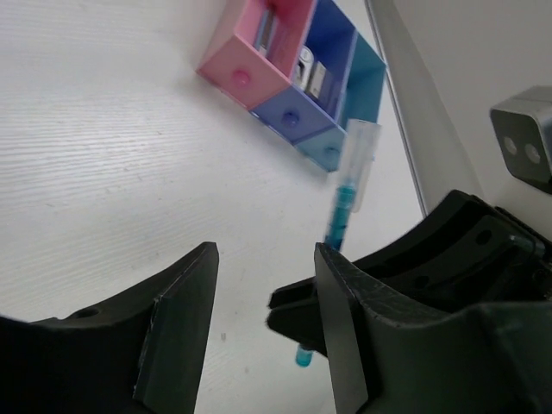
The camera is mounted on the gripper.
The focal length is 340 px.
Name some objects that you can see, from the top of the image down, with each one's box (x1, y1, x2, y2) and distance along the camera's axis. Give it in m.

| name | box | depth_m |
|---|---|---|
| blue storage bin | [251, 0, 358, 144] | 0.464 |
| pink storage bin | [198, 0, 316, 110] | 0.334 |
| blue storage bin | [294, 35, 386, 172] | 0.500 |
| white eraser | [307, 61, 326, 98] | 0.435 |

